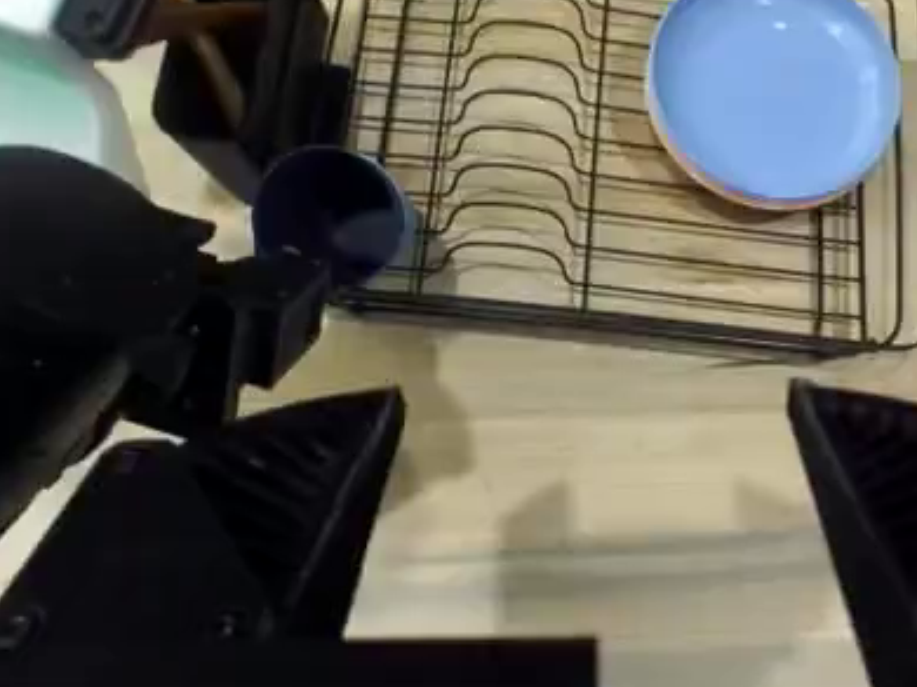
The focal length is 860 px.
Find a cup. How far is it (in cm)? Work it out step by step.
Position in the image: (335, 215)
Endpoints: (262, 183), (412, 247)
Apparent size = √((412 - 262)² + (247 - 183)²) = 163 px
Real size ≈ 9.6 cm
Distance = focal length × real size / apparent size = 860 × 9.6 / 163 = 50.7 cm
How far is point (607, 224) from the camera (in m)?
0.60
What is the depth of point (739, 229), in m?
0.61
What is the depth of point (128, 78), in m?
0.60
